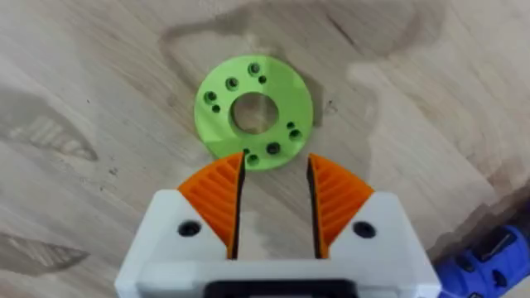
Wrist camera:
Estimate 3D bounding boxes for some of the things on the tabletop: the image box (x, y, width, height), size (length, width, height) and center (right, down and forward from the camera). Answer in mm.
green round disc: [195, 55, 118, 116]; [86, 82, 20]; [-8, -29, 231] mm

